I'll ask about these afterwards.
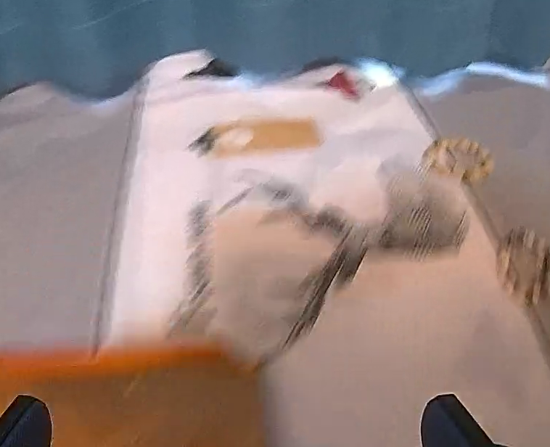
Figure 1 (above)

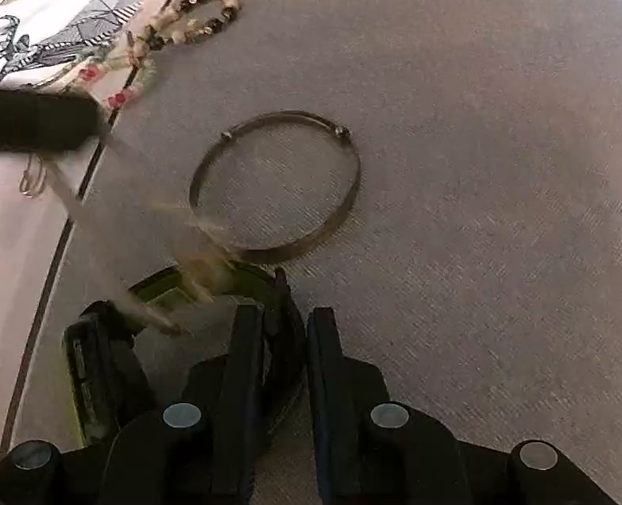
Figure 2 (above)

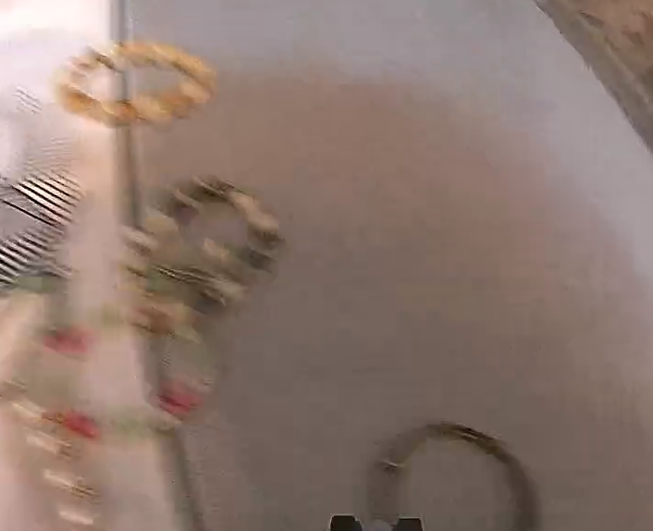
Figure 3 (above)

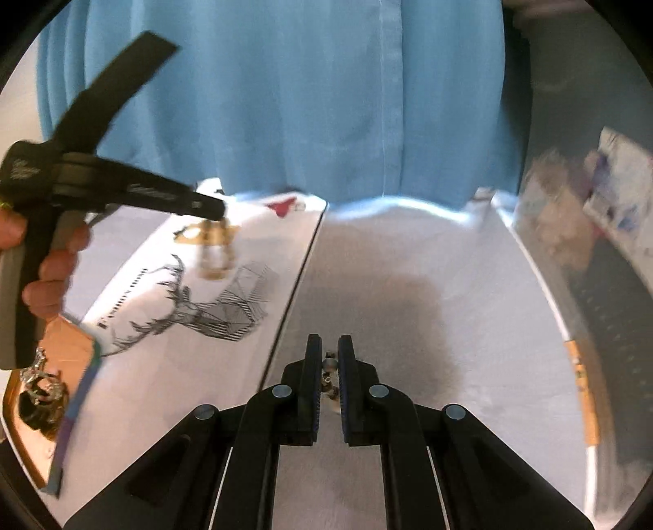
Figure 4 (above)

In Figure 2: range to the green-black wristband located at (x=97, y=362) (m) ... 0.11
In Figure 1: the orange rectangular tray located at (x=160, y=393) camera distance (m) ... 0.27
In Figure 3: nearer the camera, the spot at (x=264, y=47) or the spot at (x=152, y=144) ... spot at (x=152, y=144)
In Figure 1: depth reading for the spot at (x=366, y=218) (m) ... 0.37
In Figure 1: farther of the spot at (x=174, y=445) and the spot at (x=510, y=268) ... spot at (x=510, y=268)
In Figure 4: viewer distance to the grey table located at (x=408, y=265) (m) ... 0.31
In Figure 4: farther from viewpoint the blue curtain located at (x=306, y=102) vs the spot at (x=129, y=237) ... spot at (x=129, y=237)
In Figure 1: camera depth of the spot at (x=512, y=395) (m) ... 0.25
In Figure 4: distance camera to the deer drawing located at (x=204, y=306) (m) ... 0.27
